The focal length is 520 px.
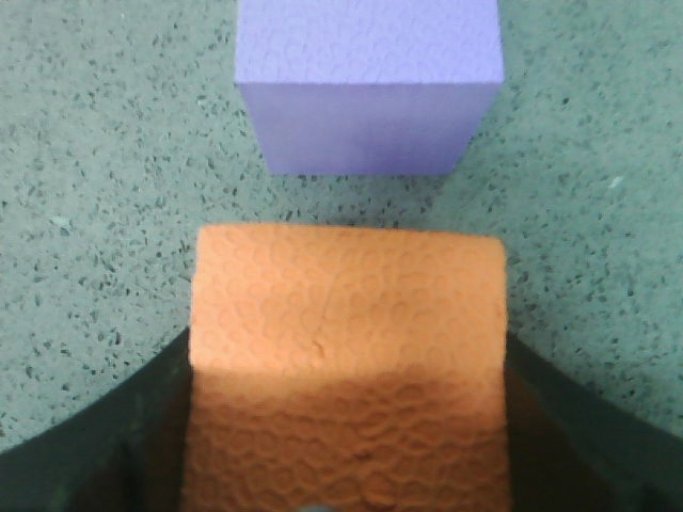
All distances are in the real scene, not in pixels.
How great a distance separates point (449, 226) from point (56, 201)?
0.129 meters

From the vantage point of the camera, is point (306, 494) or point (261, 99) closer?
point (306, 494)

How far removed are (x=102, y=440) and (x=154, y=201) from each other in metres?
0.114

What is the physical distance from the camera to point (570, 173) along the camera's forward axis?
0.574 feet

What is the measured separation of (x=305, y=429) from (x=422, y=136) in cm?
8.5

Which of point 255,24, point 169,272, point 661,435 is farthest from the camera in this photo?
point 169,272

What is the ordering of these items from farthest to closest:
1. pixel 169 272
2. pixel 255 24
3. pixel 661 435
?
pixel 169 272 > pixel 255 24 > pixel 661 435

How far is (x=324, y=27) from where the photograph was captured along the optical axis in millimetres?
120

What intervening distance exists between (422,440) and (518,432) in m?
0.016

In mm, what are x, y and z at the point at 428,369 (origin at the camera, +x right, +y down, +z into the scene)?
(15, 24, 92)

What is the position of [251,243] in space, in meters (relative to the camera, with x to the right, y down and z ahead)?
(-0.017, 0.002, 0.097)

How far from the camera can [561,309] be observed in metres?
0.164

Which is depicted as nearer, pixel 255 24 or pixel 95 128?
pixel 255 24

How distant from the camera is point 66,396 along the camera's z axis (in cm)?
15.7

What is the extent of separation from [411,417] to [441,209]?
9.3 centimetres

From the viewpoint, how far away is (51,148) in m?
0.178

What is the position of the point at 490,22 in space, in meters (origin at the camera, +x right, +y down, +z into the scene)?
(0.034, -0.048, 0.120)

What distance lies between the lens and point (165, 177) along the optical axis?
0.574 feet

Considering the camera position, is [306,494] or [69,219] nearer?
[306,494]

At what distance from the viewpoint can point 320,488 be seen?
8.6 centimetres

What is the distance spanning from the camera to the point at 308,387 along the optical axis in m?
0.090

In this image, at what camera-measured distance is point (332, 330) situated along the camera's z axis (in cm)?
9.3

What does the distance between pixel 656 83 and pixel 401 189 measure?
0.098 metres
